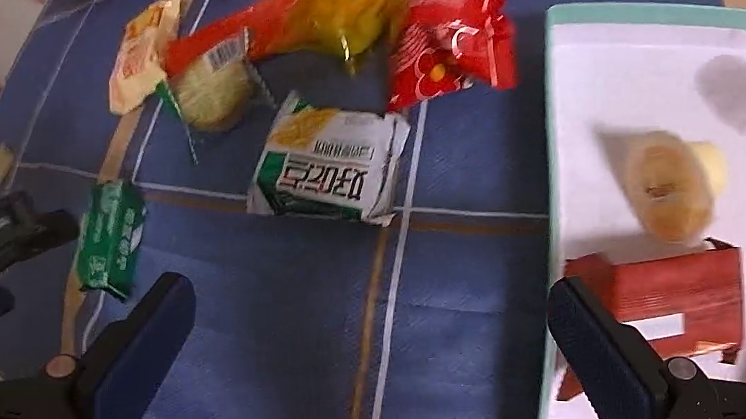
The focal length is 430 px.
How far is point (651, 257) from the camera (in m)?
0.15
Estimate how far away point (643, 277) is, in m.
0.13
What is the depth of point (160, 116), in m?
0.29
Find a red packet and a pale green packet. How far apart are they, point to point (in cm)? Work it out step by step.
Red packet: pixel (458, 37), depth ≈ 18.3 cm
Pale green packet: pixel (326, 161), depth ≈ 19.6 cm
Difference across the image ≈ 8.1 cm
Depth difference = 19.6 − 18.3 = 1.3 cm
Straight-line distance = √(difference across the image² + depth difference²) = √(8.1² + 1.3²) = 8.2 cm
